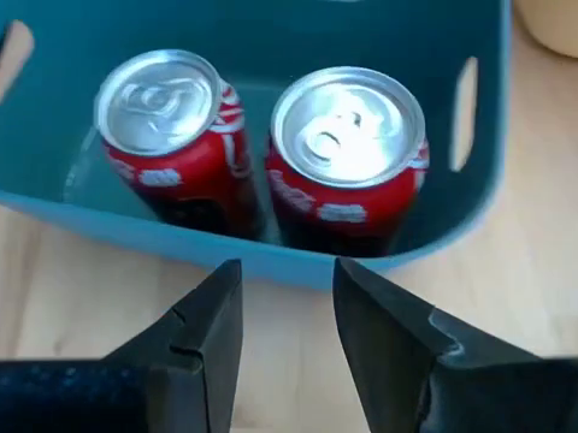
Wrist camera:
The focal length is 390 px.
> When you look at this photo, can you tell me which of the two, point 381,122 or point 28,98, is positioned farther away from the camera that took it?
Point 28,98
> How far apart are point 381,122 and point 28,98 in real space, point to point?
22.5 cm
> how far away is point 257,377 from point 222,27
23.2 cm
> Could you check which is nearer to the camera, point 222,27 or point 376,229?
Point 376,229
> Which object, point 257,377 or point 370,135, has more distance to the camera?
Point 257,377
